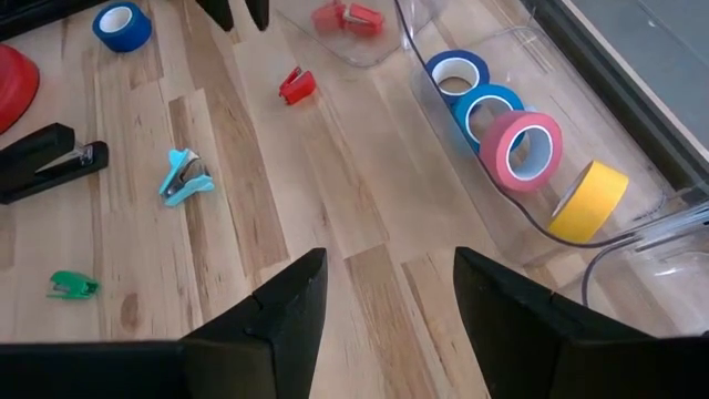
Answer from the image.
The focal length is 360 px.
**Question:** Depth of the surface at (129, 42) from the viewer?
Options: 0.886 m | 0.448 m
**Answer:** 0.448 m

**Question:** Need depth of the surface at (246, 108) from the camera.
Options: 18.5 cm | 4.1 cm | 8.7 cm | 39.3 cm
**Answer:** 39.3 cm

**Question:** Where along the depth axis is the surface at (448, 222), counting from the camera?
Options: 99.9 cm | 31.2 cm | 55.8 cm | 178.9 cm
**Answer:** 31.2 cm

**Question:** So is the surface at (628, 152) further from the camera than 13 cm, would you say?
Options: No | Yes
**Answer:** Yes

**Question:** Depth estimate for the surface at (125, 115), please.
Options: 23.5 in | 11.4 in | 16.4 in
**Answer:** 16.4 in

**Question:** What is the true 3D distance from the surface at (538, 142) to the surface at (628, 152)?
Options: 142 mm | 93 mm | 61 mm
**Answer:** 93 mm

